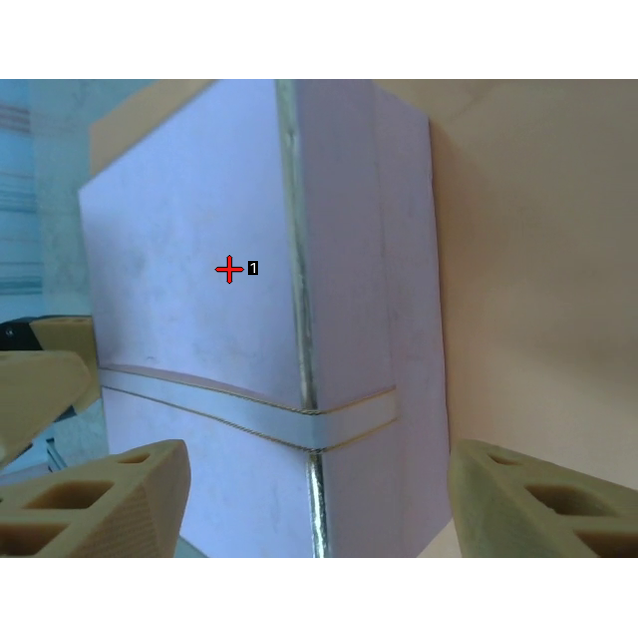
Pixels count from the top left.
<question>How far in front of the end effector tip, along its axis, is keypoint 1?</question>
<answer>3.1 centimetres</answer>
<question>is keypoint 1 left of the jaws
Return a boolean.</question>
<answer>true</answer>
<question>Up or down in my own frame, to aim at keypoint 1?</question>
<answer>up</answer>
